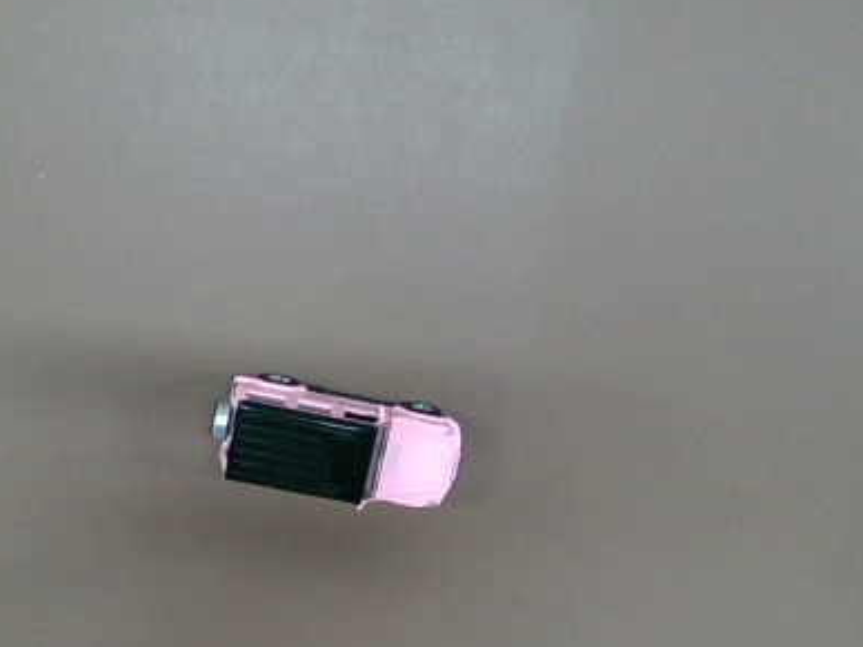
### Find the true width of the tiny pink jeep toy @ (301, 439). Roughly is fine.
I'd put it at 55 mm.

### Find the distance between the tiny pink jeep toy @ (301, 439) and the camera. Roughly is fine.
Somewhere near 429 mm.

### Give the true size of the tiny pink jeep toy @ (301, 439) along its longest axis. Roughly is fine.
around 129 mm

